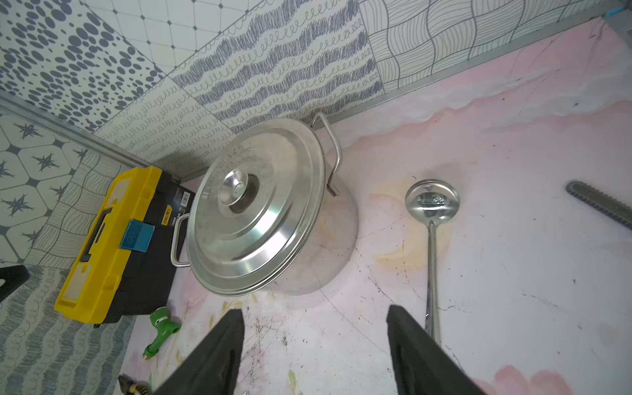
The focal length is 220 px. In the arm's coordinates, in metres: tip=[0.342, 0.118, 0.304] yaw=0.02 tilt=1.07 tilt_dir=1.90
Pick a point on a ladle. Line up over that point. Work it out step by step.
Ladle: at (431, 256)
Going straight down, the gripper lands at: (412, 329)
Error right in the picture ≈ 0.047 m
Error up in the picture ≈ 0.090 m
Picture right, in the arm's axes = (cos(yaw), sin(yaw)) = (cos(0.02), sin(0.02)) = (1.000, 0.020)
Picture up, in the arm's axes = (-sin(yaw), cos(yaw)) = (-0.020, 1.000)
Move = error right × picture right + error up × picture up = 0.047 × (1.000, 0.020) + 0.090 × (-0.020, 1.000) = (0.045, 0.091) m
New position = tip + move = (0.342, 0.118) + (0.045, 0.091) = (0.387, 0.209) m
Distance to move = √(0.045² + 0.091²) = 0.102 m
Lined up before the move (within 0.02 m)? 0.102 ≥ 0.02, so no
